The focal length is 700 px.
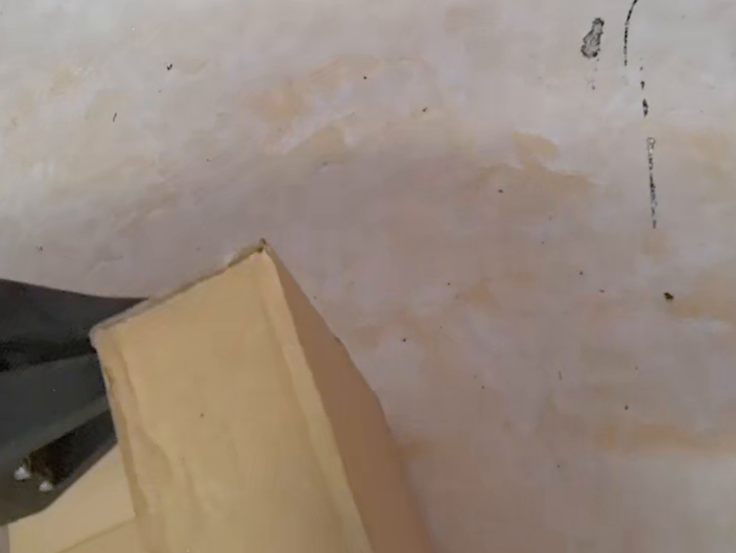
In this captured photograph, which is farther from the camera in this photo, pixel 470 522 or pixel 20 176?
pixel 20 176

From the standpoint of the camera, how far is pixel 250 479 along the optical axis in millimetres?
151

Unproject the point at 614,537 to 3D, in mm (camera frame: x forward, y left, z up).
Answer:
(268, -93, -94)

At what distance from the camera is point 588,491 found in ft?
0.913

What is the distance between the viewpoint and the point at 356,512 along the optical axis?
0.143 meters

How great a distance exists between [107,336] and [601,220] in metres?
0.228

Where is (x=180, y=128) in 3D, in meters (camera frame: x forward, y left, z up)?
(0.439, 0.118, 0.085)

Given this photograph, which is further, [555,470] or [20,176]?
[20,176]

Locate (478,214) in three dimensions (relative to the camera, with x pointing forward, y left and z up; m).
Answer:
(0.343, -0.052, 0.026)

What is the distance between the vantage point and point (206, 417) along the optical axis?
0.159m

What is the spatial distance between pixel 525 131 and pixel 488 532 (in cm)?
17.9

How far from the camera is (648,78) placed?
34.2 centimetres

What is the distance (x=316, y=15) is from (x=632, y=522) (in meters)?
0.316

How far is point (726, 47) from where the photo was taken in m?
0.334

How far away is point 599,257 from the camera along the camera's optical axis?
315 millimetres

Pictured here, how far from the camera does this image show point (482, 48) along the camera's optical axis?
382 mm

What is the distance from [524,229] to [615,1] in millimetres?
121

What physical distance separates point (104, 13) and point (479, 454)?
40.6 centimetres

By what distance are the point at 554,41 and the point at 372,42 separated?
102 millimetres

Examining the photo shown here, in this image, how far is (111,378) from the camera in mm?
167
